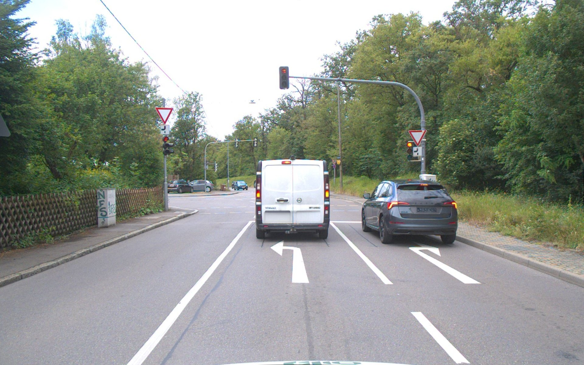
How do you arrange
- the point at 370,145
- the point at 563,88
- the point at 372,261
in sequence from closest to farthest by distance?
1. the point at 372,261
2. the point at 563,88
3. the point at 370,145

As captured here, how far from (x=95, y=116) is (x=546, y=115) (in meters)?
15.2

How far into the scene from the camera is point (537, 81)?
708 inches

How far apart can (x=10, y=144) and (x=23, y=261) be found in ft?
7.47

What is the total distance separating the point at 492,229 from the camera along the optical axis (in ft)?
43.0

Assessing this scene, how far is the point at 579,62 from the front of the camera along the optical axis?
1671cm

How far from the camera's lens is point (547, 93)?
16913mm

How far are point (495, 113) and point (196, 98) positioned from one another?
5492cm

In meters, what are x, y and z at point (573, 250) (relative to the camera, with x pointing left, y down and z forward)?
(-5.36, 1.31, 9.52)

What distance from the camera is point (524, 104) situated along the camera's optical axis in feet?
62.3

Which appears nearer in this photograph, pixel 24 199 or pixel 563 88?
pixel 24 199

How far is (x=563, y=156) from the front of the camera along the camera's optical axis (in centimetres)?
1863

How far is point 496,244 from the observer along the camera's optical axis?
10.4 meters

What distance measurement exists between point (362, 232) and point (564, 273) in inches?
268

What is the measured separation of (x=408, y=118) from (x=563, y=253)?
22.8 meters

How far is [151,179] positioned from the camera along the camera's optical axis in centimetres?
2247

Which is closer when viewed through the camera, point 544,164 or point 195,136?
point 544,164

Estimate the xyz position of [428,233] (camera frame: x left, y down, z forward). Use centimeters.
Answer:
(-294, 114, 1098)

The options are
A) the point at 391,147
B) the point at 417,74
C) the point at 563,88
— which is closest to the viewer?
the point at 563,88

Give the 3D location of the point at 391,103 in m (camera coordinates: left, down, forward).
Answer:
(-7.82, -5.97, 40.58)

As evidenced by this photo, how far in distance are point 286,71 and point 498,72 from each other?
11.5 m

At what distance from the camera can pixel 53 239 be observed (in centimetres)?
1186

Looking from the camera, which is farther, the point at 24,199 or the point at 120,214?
the point at 120,214
